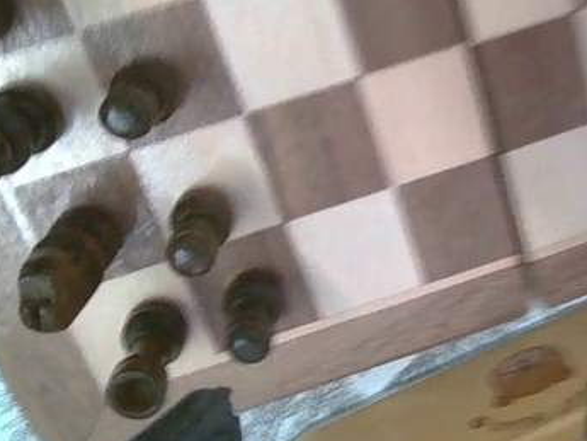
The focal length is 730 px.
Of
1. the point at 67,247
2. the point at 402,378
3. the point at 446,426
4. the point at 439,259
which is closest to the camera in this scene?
the point at 67,247

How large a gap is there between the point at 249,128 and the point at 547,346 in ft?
0.390

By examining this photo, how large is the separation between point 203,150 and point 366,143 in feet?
0.134

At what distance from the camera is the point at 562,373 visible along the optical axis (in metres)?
0.213

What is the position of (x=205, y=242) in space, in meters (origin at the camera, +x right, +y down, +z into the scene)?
(-0.019, 0.005, 0.172)

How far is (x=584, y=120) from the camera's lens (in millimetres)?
185

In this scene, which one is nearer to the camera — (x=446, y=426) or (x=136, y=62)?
(x=136, y=62)

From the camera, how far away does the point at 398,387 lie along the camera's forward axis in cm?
24.5

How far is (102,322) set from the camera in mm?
206

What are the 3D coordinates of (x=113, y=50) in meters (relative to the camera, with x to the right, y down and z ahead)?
(-0.042, -0.040, 0.178)

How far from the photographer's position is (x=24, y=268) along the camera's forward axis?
164 mm

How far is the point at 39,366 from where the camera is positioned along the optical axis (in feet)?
0.693

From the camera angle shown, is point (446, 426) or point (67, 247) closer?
point (67, 247)

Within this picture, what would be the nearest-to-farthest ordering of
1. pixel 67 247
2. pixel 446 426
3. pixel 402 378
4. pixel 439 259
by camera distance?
pixel 67 247, pixel 439 259, pixel 446 426, pixel 402 378

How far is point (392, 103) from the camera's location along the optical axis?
0.183 meters

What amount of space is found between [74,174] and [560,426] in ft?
0.473

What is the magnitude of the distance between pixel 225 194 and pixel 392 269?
4.9cm

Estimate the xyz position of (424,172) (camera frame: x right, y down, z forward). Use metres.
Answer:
(0.035, -0.013, 0.190)

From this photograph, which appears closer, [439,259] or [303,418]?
[439,259]

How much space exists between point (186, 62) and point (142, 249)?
0.166 ft

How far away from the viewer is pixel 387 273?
7.92 inches

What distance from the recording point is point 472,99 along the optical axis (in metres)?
0.182

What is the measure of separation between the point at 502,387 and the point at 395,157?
3.33 inches
